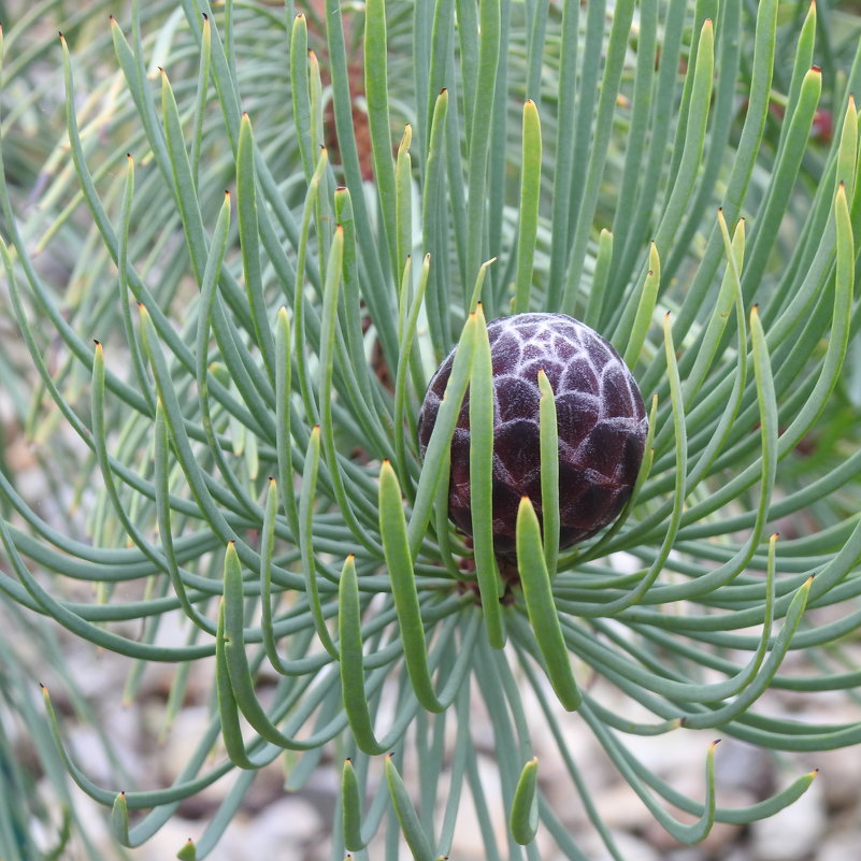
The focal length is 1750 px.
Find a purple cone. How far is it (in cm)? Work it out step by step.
Location: (579, 426)
Edge pixels: (555, 314), (561, 545)
Size in pixels = √((561 − 555)² + (545 − 314)²) = 231 px
Physical size ≈ 3.0 cm
Depth = focal length × physical size ÷ size in pixels = 1750 × 3.0 ÷ 231 = 22.7 cm
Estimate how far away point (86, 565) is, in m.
0.226
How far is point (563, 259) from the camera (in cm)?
24.9
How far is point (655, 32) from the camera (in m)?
0.236
